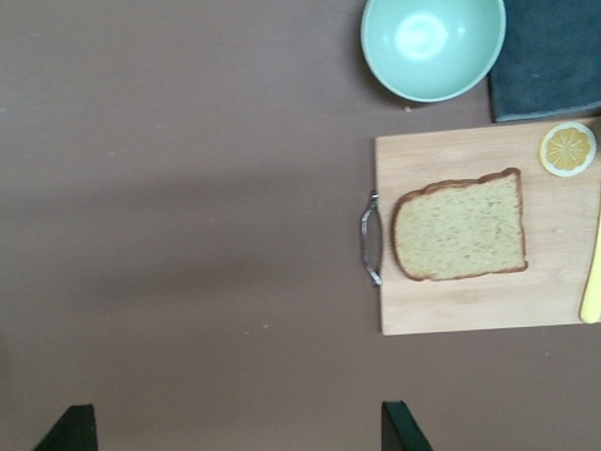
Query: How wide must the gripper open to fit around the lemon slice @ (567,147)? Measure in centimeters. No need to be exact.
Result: Around 6cm, I'd say.
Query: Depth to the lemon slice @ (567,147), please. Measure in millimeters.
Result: It's roughly 517mm from the lens.
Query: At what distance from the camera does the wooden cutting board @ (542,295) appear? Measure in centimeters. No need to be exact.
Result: Looks like 56cm.
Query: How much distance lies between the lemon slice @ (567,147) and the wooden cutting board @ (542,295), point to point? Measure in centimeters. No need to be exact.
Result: ~17cm
